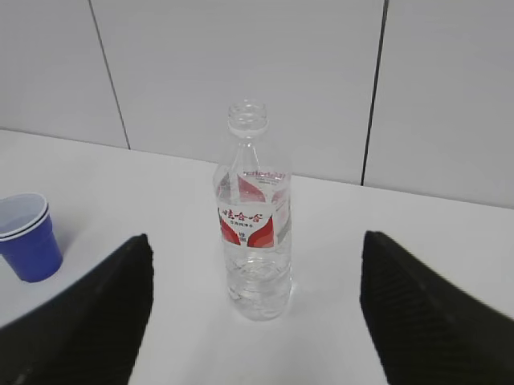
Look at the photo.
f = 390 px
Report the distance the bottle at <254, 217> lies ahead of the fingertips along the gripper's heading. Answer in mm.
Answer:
174mm
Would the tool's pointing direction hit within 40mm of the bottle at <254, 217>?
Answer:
no
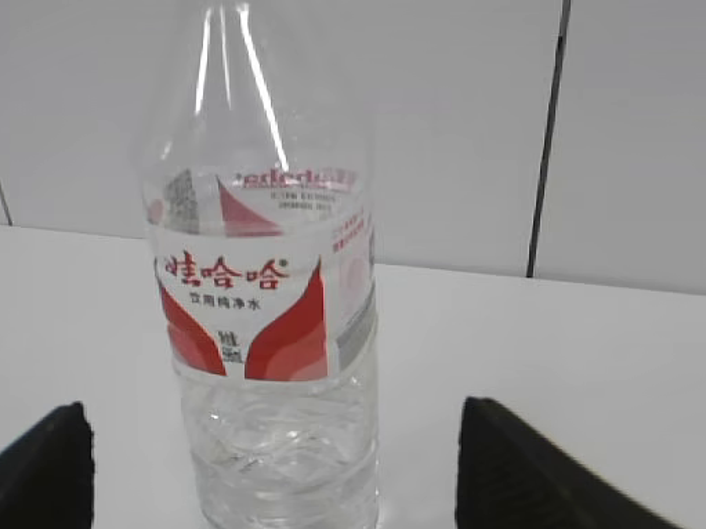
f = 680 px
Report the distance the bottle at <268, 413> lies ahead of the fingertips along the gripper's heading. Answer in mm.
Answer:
63mm
